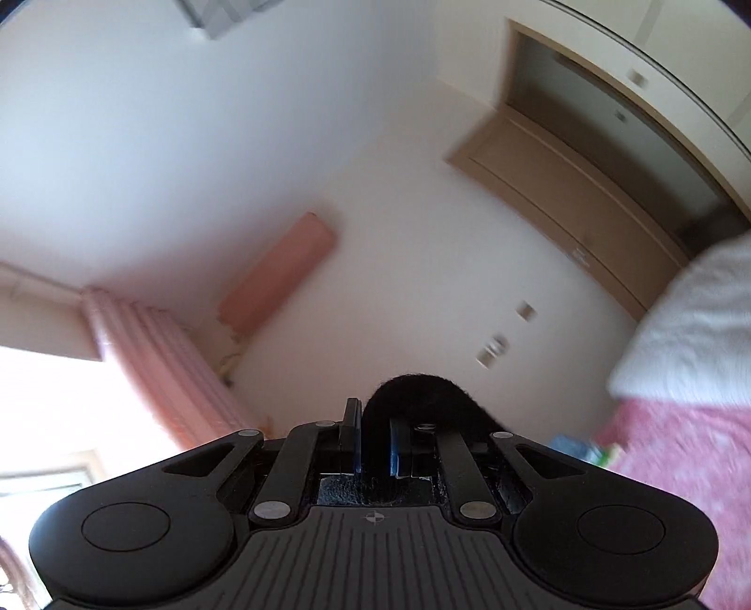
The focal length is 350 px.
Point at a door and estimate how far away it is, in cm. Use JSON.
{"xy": [568, 207], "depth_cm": 195.2}
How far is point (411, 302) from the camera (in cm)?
215.3
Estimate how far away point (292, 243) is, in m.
2.277
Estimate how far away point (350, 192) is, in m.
2.276
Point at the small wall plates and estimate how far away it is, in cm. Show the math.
Location: (493, 350)
Edges: (481, 365), (504, 336)
Size in the image = sqrt((504 - 481)**2 + (365 - 336)**2) = 37 px
True size ~ 22.0 cm
Depth = focal length * true size / size in the image = 350 * 22.0 / 37 = 208.1 cm
